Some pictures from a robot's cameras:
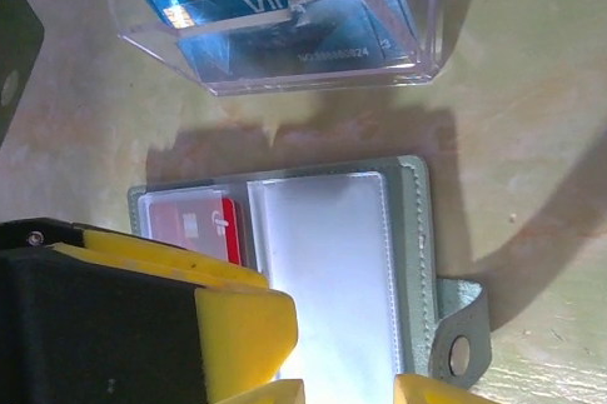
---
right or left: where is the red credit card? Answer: left
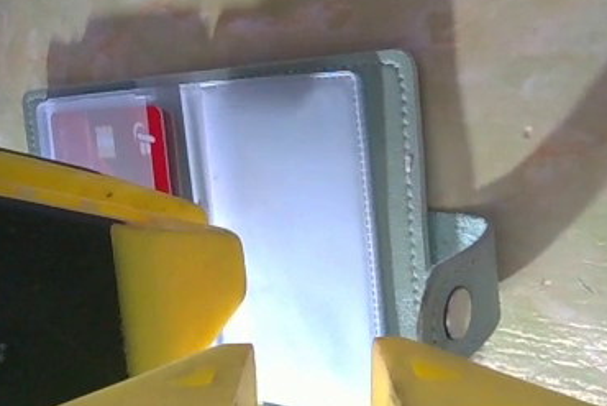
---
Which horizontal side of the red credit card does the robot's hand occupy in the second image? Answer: right
